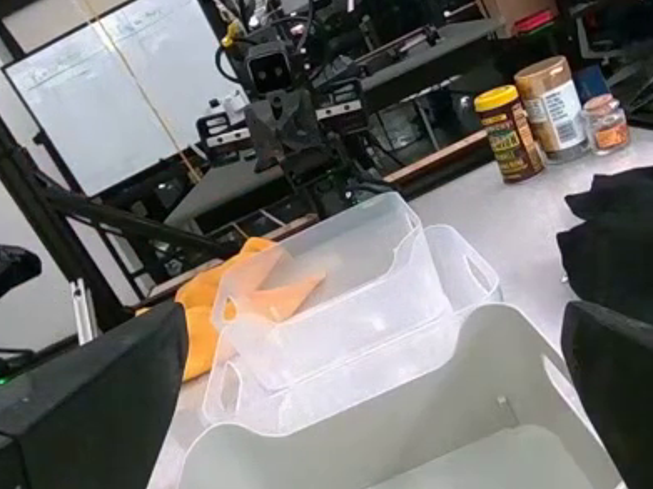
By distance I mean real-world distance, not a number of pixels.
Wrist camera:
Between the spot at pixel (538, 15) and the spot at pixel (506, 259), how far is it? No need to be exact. 102 inches.
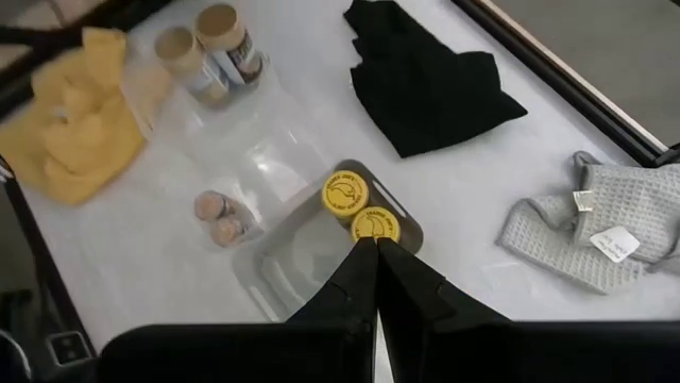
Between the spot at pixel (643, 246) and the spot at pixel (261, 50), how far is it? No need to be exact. 23 inches.
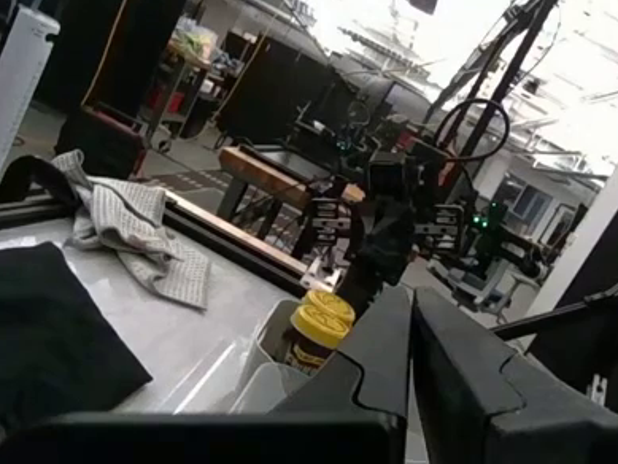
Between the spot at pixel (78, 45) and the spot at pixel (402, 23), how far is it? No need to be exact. 96 inches.
